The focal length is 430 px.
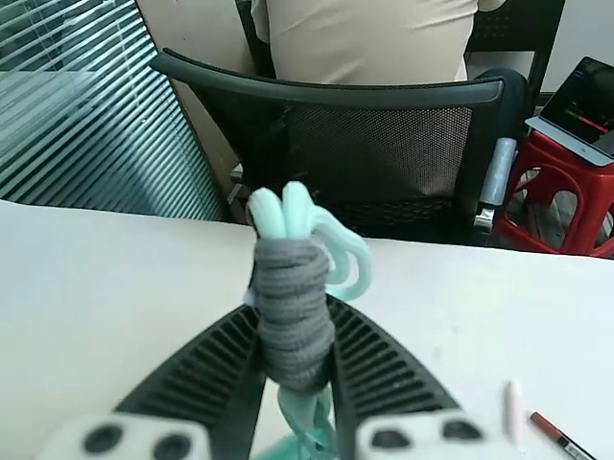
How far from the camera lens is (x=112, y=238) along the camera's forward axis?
1.957ft

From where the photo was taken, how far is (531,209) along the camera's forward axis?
1.387 m

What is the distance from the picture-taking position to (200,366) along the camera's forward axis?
96 mm

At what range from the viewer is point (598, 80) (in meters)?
0.980

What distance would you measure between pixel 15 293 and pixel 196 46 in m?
0.742

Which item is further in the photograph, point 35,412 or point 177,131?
point 177,131

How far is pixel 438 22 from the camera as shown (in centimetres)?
63.0

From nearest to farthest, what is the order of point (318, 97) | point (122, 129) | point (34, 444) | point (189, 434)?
point (189, 434) → point (34, 444) → point (318, 97) → point (122, 129)

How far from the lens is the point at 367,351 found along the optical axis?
4.14 inches

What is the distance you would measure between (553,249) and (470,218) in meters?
0.577

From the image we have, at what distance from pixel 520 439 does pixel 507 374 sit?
0.191 ft

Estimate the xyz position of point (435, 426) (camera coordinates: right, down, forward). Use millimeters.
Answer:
(23, 36, 77)

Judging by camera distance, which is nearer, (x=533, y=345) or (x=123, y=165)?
(x=533, y=345)

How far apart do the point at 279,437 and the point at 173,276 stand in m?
0.236

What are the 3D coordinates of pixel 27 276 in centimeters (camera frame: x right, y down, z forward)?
(-35.2, 6.9, 56.3)

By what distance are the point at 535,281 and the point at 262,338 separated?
451 mm

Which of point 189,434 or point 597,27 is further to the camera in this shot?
point 597,27

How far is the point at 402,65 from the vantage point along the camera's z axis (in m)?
0.666

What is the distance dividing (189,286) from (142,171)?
25.73 inches

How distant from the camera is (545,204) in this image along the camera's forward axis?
1382mm

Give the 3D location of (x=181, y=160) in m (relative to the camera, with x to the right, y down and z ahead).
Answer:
(-0.336, -0.176, 1.226)

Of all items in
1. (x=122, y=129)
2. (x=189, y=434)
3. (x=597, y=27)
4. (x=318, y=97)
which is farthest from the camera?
(x=597, y=27)

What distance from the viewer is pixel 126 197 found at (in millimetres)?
1045
